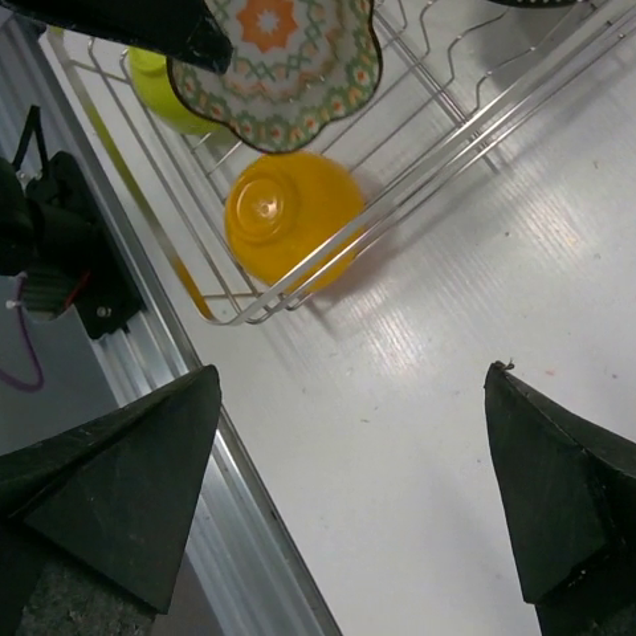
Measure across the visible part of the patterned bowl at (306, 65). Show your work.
Actual size ≈ 9.9 cm
Edges: (170, 76), (379, 76)
Apparent size = 379 - 170 = 209 px
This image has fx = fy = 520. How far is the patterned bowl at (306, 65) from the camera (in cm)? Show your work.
Distance from the camera = focal length * actual size / apparent size = 520 * 9.9 / 209 = 24.6 cm
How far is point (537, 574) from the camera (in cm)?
10.1
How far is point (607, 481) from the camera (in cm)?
7.2
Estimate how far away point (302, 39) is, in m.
0.250
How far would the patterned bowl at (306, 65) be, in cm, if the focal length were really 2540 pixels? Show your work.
Distance from the camera = focal length * actual size / apparent size = 2540 * 9.9 / 209 = 120.3 cm
